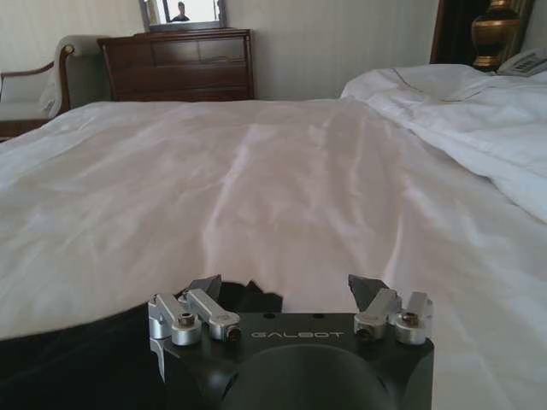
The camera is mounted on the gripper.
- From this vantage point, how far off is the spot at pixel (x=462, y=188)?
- Around 52.3 centimetres.
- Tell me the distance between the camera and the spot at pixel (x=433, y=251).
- Around 37.7 centimetres.
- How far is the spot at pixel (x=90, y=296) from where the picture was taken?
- Around 33.0 centimetres.
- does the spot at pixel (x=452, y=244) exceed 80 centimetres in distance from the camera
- Nope.
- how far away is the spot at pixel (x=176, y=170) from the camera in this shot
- Around 61.8 centimetres.
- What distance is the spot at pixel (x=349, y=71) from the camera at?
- Around 303.0 centimetres.
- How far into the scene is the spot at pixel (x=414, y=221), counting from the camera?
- Around 43.3 centimetres.
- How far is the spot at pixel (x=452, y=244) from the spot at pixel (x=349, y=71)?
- Around 298.3 centimetres.
